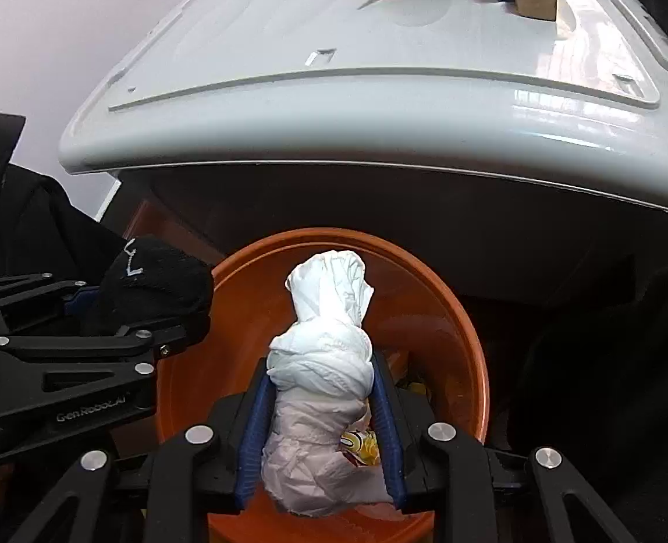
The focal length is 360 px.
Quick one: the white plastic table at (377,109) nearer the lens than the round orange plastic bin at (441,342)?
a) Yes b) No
a
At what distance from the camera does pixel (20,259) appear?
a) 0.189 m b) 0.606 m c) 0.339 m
a
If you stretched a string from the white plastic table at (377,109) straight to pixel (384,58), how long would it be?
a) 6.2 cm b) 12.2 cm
a
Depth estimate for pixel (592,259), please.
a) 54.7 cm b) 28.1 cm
b
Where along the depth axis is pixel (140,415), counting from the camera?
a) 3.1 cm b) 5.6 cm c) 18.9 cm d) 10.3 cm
d
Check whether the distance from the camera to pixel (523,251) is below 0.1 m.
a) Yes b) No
b
